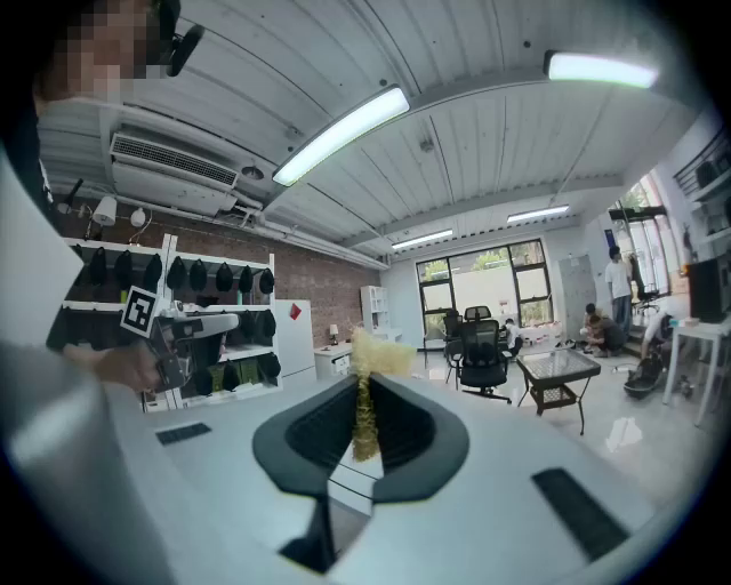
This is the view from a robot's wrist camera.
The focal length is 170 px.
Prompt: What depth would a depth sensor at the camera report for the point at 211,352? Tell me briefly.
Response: About 0.8 feet from the camera.

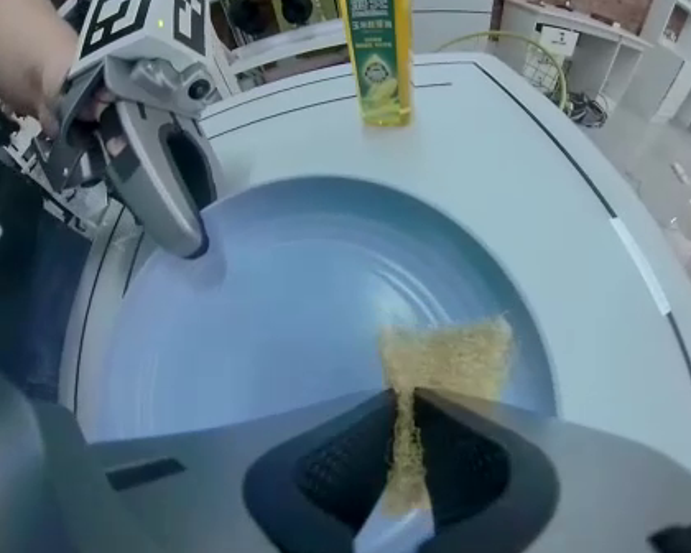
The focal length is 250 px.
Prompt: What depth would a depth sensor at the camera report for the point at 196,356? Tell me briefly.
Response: About 0.5 feet from the camera.

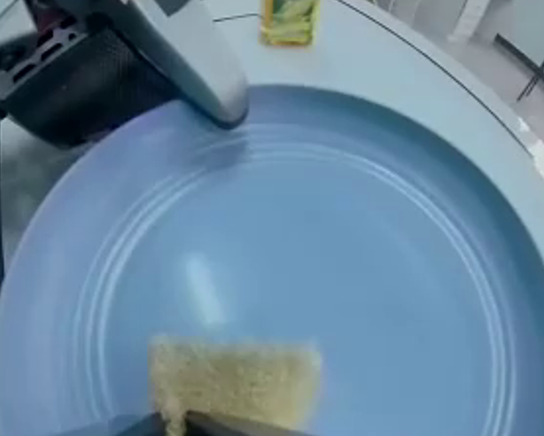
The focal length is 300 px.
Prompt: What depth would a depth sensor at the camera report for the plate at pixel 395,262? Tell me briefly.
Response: About 0.5 feet from the camera.

